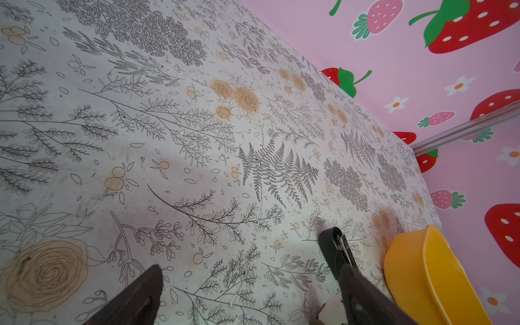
What depth does the camera see the shallow yellow plastic tray seen at 430,288 at? Give it in centimetres. Answer: 25.0 centimetres
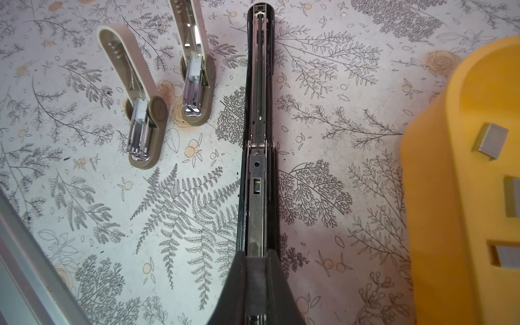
What depth does the camera see the shallow yellow plastic tray seen at 466,291 at? Give it in centimetres. Answer: 8.1 centimetres
